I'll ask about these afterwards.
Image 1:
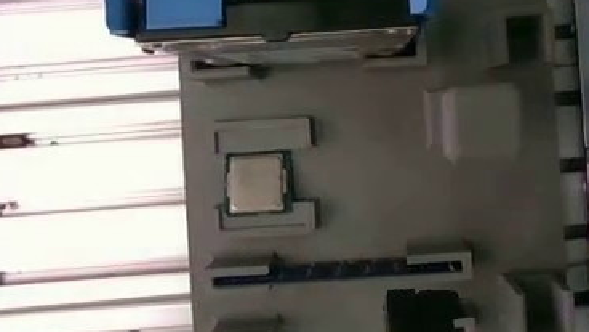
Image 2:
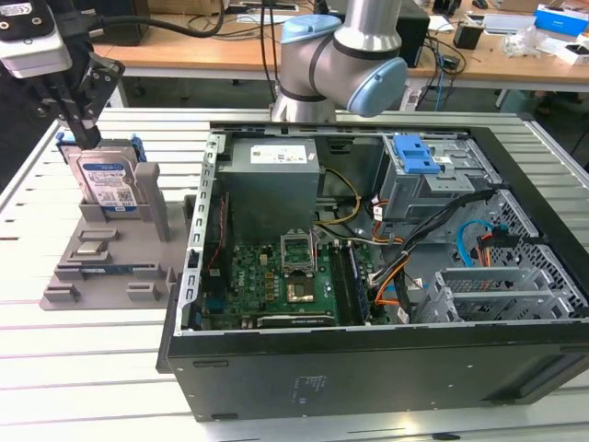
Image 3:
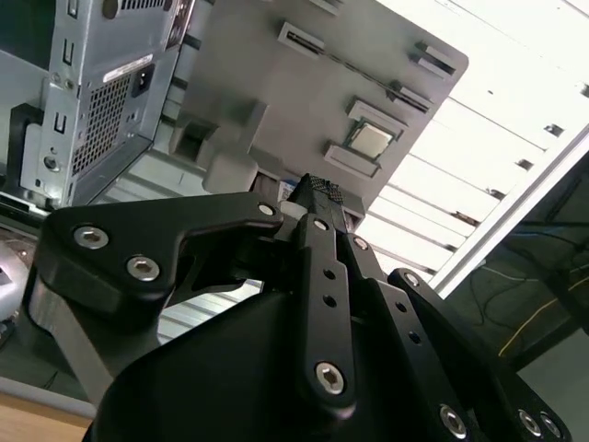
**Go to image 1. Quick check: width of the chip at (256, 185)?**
3.6 cm

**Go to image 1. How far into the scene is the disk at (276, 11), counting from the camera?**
The disk at (276, 11) sits about 22.4 cm away.

